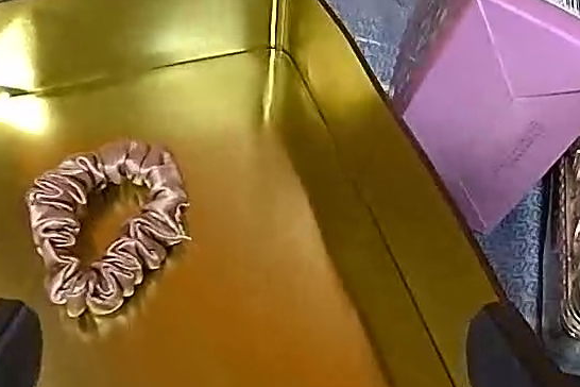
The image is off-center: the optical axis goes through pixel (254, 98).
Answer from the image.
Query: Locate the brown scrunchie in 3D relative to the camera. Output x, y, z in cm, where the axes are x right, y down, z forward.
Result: [-7.1, 2.5, 23.4]
